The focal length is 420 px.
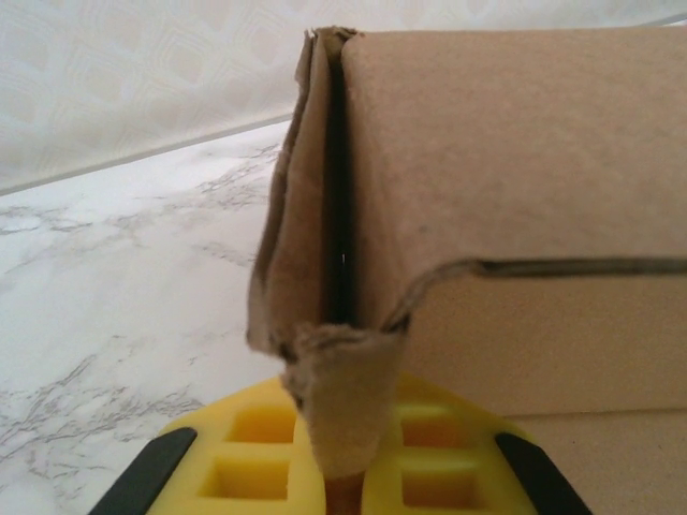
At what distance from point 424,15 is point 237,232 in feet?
0.82

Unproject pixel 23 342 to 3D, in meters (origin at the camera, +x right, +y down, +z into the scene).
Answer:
(-0.189, 0.052, 0.247)

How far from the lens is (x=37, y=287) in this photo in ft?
0.89

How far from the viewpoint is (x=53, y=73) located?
0.993 ft

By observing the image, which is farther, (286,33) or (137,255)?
(286,33)

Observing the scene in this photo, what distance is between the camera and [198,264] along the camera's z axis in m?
0.27

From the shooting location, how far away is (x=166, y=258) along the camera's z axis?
10.93 inches

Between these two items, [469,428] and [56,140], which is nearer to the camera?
[469,428]

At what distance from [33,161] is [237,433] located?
0.39m

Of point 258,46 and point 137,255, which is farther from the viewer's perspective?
point 258,46

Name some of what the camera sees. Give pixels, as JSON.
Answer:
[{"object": "box", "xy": [515, 161]}]

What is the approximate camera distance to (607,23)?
423 mm

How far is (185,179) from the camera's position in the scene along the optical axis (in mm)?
323

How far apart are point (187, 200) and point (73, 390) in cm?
14.4

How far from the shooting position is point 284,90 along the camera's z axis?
1.221ft

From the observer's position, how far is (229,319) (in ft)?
0.81

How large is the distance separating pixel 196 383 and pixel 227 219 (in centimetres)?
11.8

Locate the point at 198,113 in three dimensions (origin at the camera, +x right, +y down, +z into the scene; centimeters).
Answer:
(-12.4, -12.3, 36.1)
